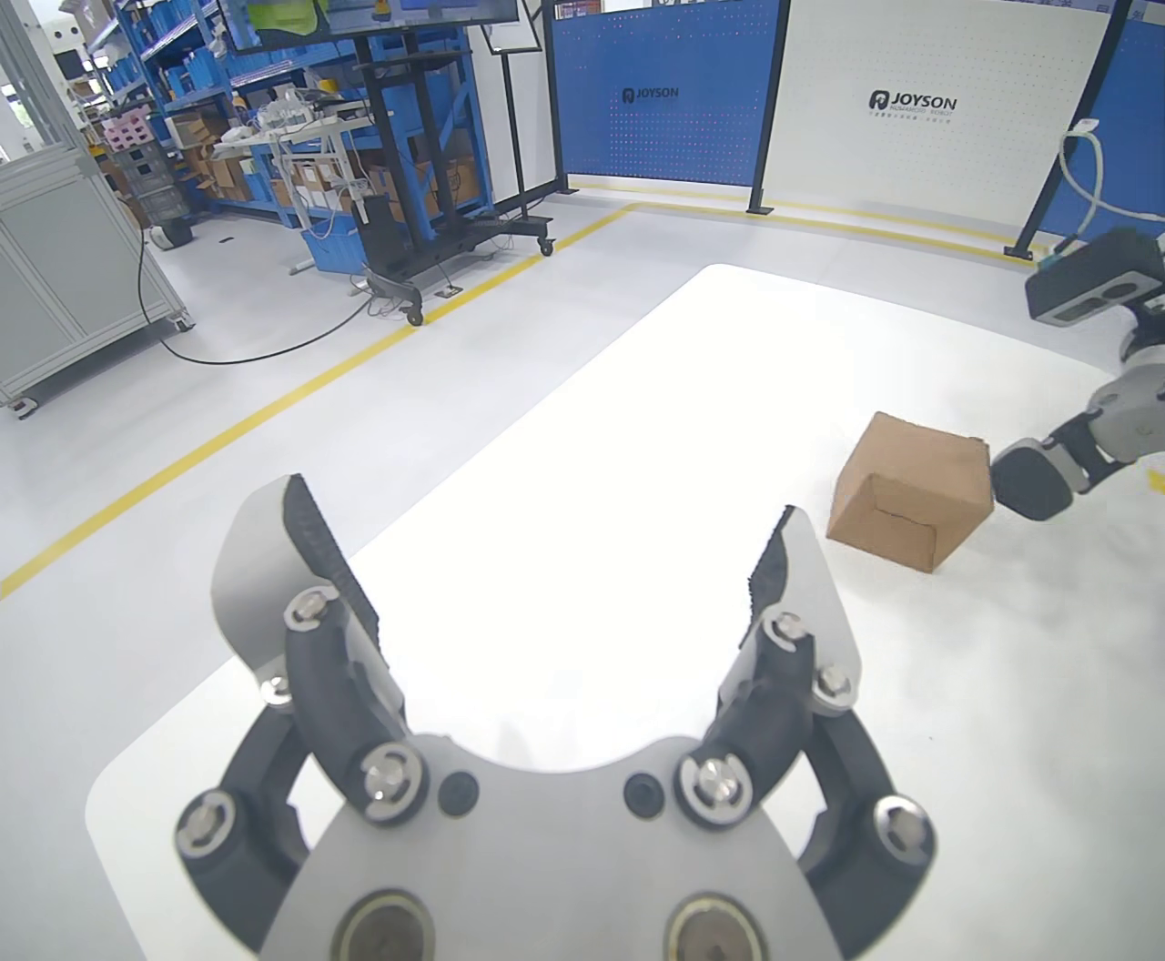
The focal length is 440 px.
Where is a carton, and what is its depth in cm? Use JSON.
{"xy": [911, 500], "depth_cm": 30.4}
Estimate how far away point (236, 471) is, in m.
1.431
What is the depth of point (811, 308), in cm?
62.8
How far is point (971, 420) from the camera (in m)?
0.452
